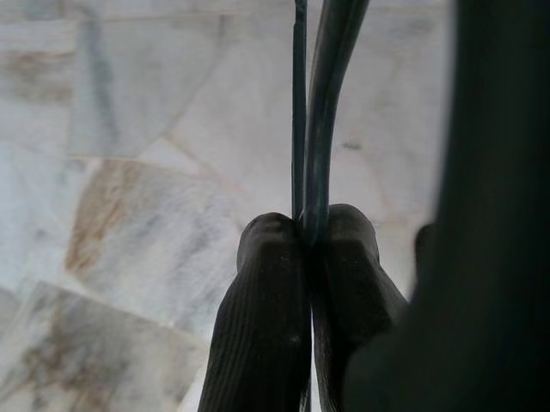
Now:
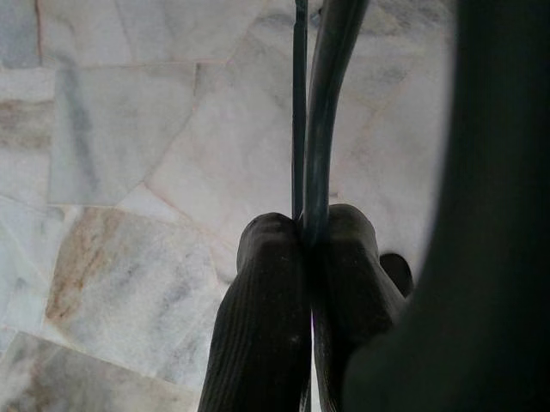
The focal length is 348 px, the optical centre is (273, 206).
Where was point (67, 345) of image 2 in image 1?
[86, 295]
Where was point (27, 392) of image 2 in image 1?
[47, 340]
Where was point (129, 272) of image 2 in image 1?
[148, 223]
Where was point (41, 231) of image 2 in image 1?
[61, 183]
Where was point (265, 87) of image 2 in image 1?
[289, 39]
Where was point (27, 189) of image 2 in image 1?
[48, 141]
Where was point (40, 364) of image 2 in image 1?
[60, 313]
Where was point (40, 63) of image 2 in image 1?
[62, 15]
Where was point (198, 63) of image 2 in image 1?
[222, 15]
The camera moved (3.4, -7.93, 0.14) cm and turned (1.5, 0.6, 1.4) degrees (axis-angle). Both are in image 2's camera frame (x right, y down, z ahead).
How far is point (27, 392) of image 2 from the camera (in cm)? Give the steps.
Same point in image 1: (47, 340)
Lens distortion: small
Corrected for the turn = (47, 340) rotated by (-1.5, -0.6, -1.4) degrees = (43, 357)
Parallax in y = 357 - 392 = -35 px
Pixels from centre = 357 - 206 = 151 px
Depth = (focal length * move down - pixels from centre * move ahead) / parallax = (348 * (-7.93) - 151 * 0.14) / (-35) = (-2759.64 - 21.14) / (-35) = -2780.78 / (-35) = 79.5 cm
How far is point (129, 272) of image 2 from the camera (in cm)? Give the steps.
Same point in image 1: (148, 223)
Lens distortion: small
Corrected for the turn = (148, 223) rotated by (-1.5, -0.6, -1.4) degrees = (144, 235)
Parallax in y = 235 - 272 = -37 px
Pixels from centre = 235 - 206 = 29 px
Depth = (focal length * move down - pixels from centre * move ahead) / parallax = (348 * (-7.93) - 29 * 0.14) / (-37) = (-2759.64 - 4.06) / (-37) = -2763.7 / (-37) = 74.7 cm
